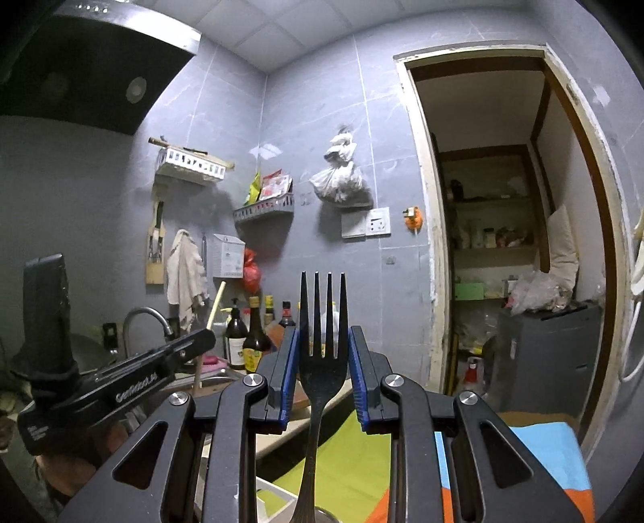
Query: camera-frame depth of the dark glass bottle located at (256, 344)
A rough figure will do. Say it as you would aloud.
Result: Seventy-seven centimetres
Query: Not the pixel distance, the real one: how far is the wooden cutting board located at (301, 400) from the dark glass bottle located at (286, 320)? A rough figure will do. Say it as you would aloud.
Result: Forty-two centimetres
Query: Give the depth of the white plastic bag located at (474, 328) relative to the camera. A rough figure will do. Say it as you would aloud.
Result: One hundred fifty-nine centimetres
